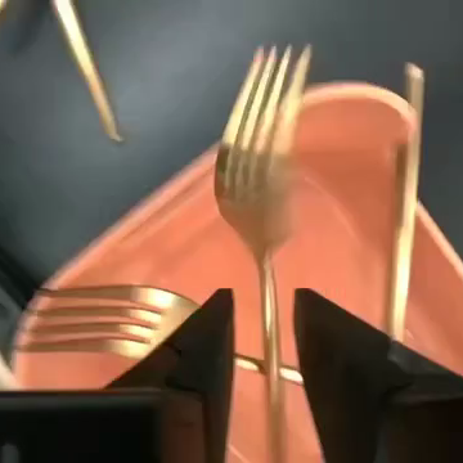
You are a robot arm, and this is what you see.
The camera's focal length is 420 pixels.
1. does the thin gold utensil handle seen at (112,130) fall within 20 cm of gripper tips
Yes
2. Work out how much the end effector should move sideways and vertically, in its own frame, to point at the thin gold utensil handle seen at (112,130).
Left: 6.2 cm, then up: 3.6 cm
